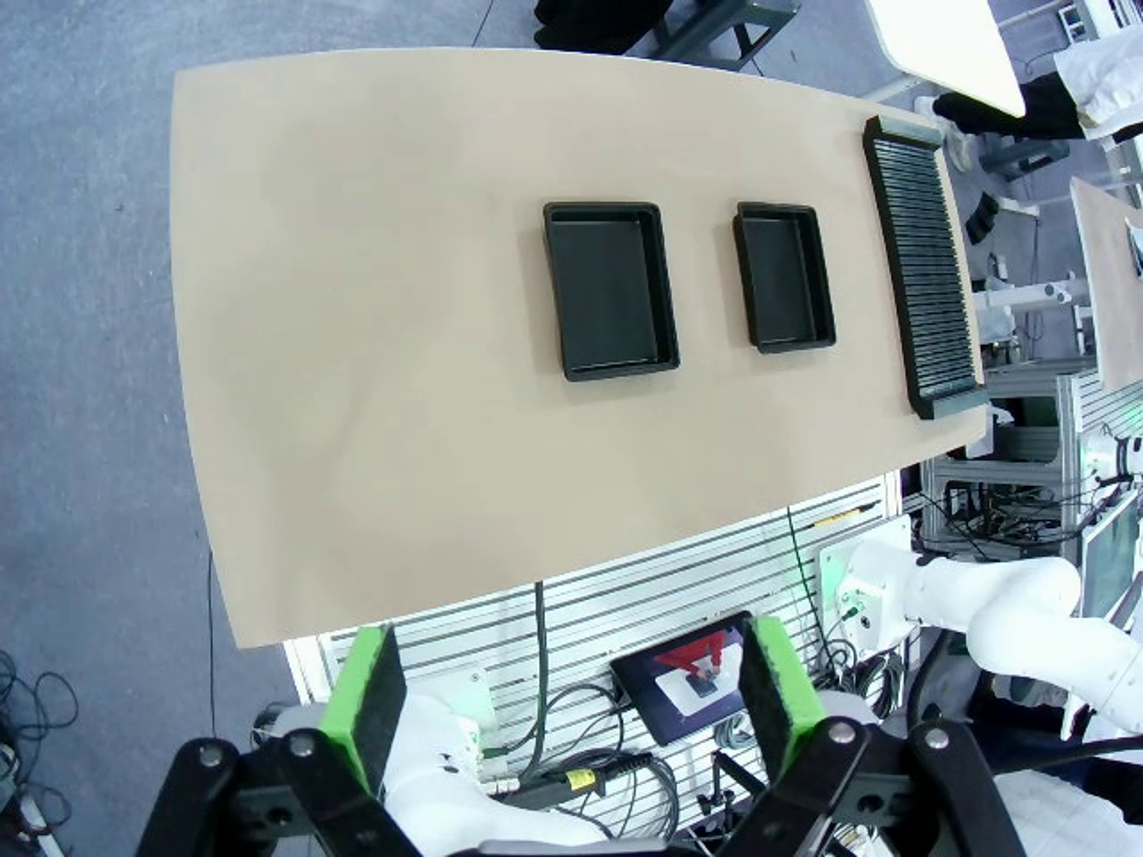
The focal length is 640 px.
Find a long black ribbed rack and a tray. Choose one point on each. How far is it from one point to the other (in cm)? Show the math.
Long black ribbed rack: at (899, 147), depth ≈ 87.8 cm
Tray: at (604, 245), depth ≈ 69.5 cm
Offset across the image ≈ 55.6 cm
Depth offset = 87.8 - 69.5 = 18.3 cm
Total distance = √(offset across the image² + depth offset²) = √(55.6² + 18.3²) = 58.5 cm
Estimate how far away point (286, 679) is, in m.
1.354
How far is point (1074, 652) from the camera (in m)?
0.590
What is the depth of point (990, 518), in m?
2.172
